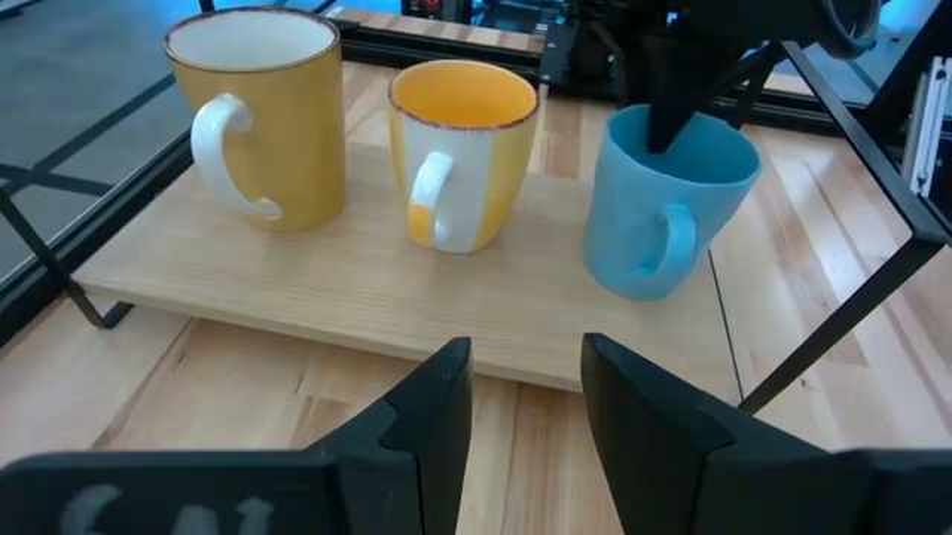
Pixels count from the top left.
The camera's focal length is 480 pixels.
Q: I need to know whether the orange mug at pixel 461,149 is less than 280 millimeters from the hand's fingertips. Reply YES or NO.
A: YES
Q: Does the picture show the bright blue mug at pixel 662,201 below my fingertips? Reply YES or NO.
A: NO
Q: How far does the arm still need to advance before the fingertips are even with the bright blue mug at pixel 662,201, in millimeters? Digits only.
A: 164
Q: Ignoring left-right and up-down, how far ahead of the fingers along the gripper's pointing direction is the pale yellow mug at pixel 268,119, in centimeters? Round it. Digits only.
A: 18
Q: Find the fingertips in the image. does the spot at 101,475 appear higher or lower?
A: lower
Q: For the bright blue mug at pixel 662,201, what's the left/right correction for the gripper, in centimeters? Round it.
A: 9 right
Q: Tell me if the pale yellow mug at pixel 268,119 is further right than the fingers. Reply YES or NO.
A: NO
